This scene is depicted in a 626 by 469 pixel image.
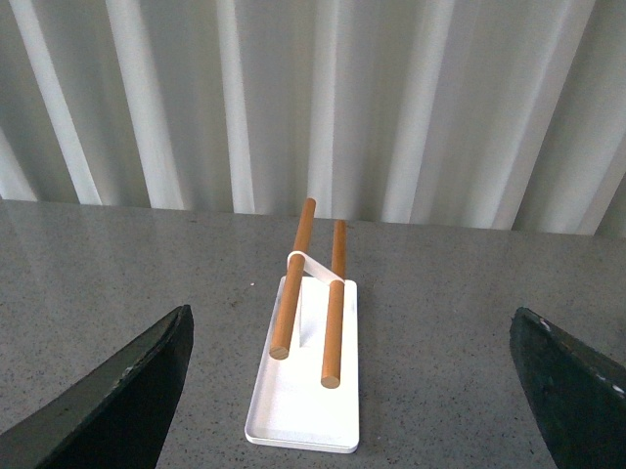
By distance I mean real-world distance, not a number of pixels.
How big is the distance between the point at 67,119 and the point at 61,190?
180 mm

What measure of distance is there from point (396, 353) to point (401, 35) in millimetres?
438

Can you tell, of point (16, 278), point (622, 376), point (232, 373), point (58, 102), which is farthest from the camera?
point (58, 102)

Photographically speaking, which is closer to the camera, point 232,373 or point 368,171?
point 232,373

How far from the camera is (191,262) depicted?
1.934ft

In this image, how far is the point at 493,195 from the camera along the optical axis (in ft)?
2.20

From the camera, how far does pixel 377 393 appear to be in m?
0.40

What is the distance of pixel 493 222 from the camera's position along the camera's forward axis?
0.69 metres

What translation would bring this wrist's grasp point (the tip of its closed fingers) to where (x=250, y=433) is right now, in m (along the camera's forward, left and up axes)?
(0.250, 0.065, -0.154)

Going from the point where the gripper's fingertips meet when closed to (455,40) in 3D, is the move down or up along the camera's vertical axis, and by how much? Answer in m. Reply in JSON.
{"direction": "up", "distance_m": 0.300}

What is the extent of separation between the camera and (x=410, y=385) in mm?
410

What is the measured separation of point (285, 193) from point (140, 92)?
288mm

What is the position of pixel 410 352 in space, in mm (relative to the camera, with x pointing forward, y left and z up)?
(450, -113, -130)

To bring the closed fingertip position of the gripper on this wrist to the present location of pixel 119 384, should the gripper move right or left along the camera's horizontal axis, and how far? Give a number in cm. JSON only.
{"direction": "left", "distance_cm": 4.3}

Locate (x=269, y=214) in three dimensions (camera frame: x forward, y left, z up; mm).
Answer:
(734, 81, 48)

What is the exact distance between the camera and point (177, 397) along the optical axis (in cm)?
9.1

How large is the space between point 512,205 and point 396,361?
0.40 meters

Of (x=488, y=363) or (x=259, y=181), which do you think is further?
(x=259, y=181)

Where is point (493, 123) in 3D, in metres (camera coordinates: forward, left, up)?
(0.624, -0.291, 0.188)

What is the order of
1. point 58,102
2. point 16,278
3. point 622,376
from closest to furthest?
point 622,376, point 16,278, point 58,102

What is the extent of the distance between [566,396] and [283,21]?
599 mm

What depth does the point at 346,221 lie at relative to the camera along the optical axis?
2.370 ft

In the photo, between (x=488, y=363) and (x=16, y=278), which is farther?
(x=16, y=278)

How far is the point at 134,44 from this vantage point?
560mm

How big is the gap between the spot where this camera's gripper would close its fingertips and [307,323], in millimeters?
386

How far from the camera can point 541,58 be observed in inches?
21.70

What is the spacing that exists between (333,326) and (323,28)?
432mm
